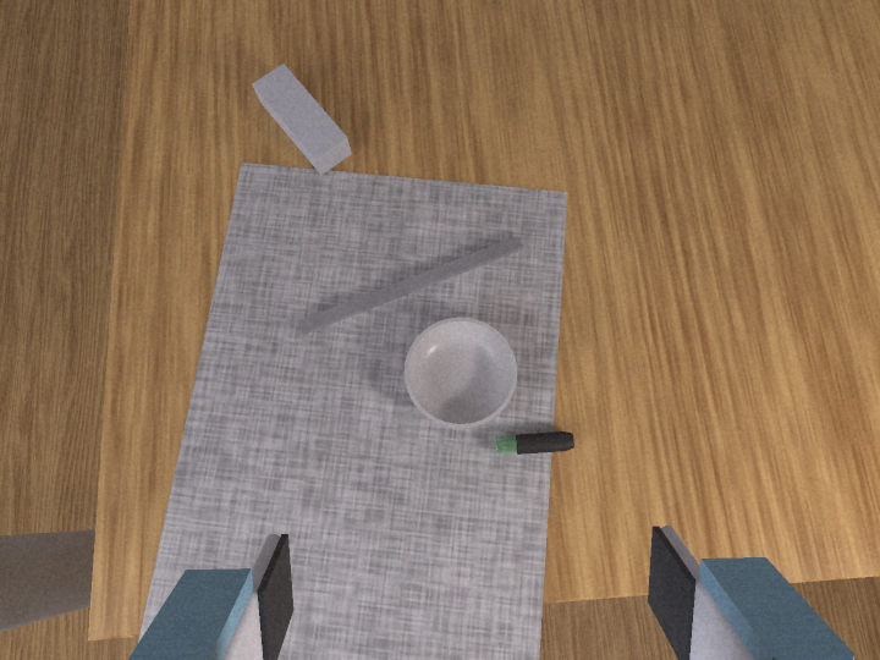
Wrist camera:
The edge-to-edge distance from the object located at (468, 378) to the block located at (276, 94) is 6.5 in.
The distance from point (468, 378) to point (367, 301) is 3.9 in.
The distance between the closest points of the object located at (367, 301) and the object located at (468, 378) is 1.5 in.
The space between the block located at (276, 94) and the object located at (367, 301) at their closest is 4.6 in.
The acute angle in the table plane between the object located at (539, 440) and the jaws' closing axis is 3 deg.
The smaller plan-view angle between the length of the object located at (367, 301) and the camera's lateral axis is 22 deg.
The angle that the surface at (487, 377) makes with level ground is 5 deg.
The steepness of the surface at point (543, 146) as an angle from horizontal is 0 deg.
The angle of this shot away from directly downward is 16 deg.
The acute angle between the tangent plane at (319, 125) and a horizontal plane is 0 deg.
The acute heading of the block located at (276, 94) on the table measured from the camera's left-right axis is 51 deg.
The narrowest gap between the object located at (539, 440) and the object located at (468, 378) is 0.6 in.
